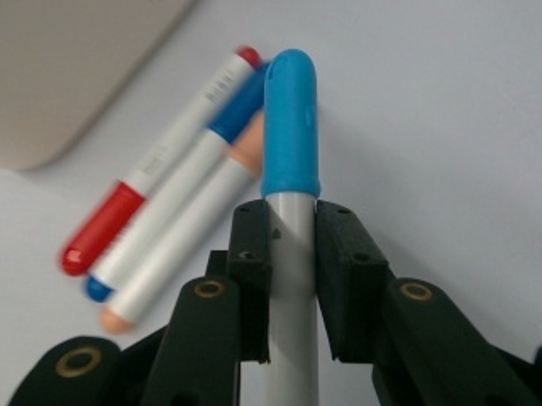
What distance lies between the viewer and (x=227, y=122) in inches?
6.47

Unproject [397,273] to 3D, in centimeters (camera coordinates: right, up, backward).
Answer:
(5.0, -2.8, -14.9)

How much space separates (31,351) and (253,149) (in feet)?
0.44

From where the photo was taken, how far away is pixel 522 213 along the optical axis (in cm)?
15.0

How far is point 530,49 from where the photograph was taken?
0.17 meters

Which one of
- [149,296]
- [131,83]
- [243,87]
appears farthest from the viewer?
[131,83]

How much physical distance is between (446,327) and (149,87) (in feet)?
0.59

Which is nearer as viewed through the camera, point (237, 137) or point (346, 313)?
point (346, 313)

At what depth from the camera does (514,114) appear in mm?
163

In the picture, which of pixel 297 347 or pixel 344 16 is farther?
pixel 344 16

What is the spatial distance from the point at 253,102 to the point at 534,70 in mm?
126

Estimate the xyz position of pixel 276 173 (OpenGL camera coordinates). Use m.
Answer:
(0.002, 0.008, -0.103)

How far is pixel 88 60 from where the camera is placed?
0.16 metres

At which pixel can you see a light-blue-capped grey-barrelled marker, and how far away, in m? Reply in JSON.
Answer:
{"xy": [288, 127], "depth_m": 0.108}

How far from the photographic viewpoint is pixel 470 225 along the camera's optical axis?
151 mm

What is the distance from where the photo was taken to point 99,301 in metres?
0.15

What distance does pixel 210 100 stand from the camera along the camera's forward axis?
6.67 inches

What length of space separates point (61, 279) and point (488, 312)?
0.18 metres
